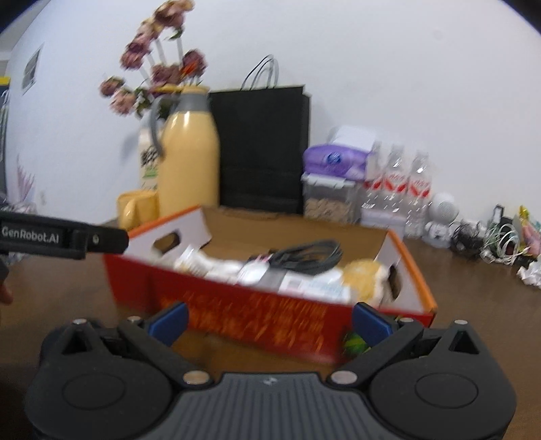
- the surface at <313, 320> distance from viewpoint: 18.4 centimeters
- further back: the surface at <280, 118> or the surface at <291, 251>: The surface at <280, 118>
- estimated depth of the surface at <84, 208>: 96.8 centimeters
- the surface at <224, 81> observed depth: 61.2 centimeters
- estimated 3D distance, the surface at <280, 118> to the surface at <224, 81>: 27.2 centimeters
